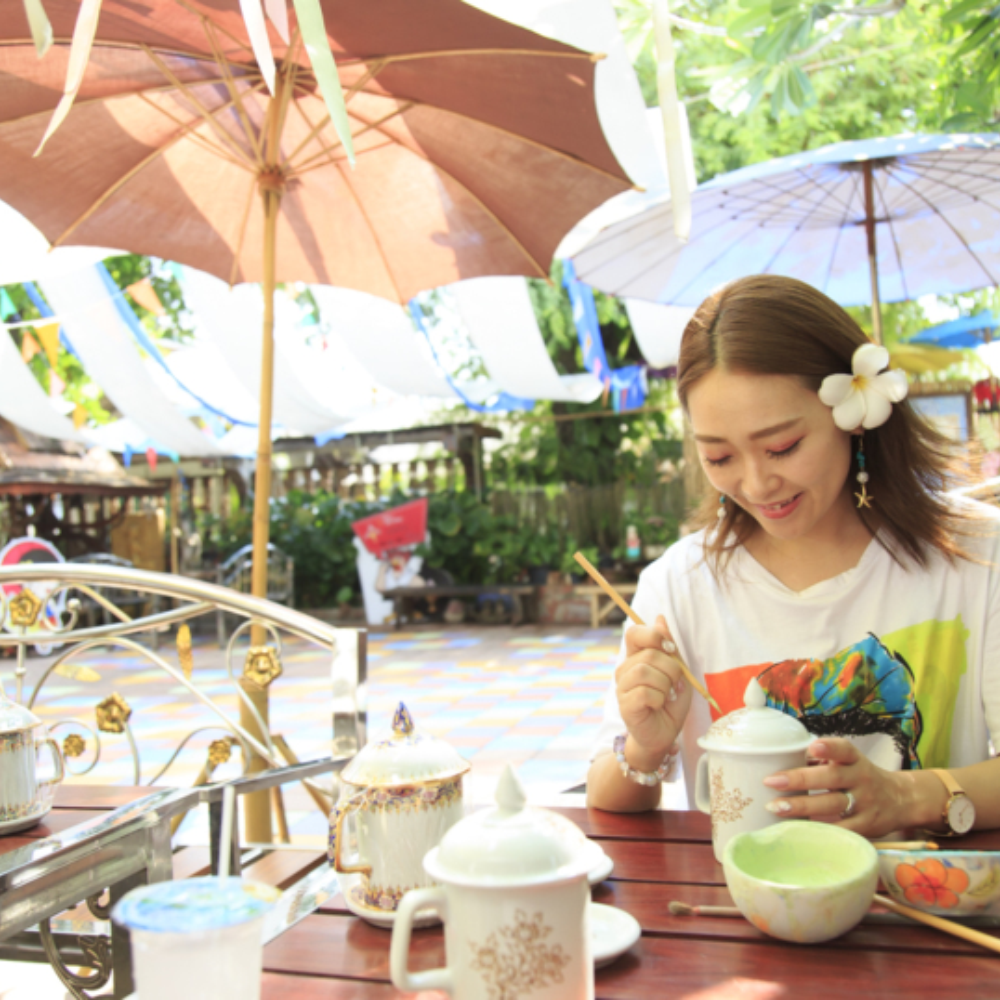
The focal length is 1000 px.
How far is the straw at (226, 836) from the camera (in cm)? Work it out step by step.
Edges: (230, 784), (224, 877)
True size ≈ 12.2 cm
Size in pixels = √((230 − 224)² + (877 − 784)²) = 93 px
Distance from the camera = focal length × true size ÷ size in pixels = 1000 × 12.2 ÷ 93 = 131.2 cm
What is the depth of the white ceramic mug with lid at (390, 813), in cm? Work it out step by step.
Edges: (468, 761), (347, 904)
True size ≈ 18.7 cm
Size in pixels = √((468 − 347)² + (904 − 761)²) = 187 px
Distance from the camera = focal length × true size ÷ size in pixels = 1000 × 18.7 ÷ 187 = 100.0 cm
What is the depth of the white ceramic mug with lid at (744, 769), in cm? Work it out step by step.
Edges: (814, 736), (713, 850)
True size ≈ 15.8 cm
Size in pixels = √((814 − 713)² + (850 − 736)²) = 152 px
Distance from the camera = focal length × true size ÷ size in pixels = 1000 × 15.8 ÷ 152 = 103.9 cm
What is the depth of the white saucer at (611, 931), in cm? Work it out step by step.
Edges: (597, 902), (597, 968)
True size ≈ 5.9 cm
Size in pixels = 968 − 902 = 66 px
Distance from the camera = focal length × true size ÷ size in pixels = 1000 × 5.9 ÷ 66 = 89.4 cm
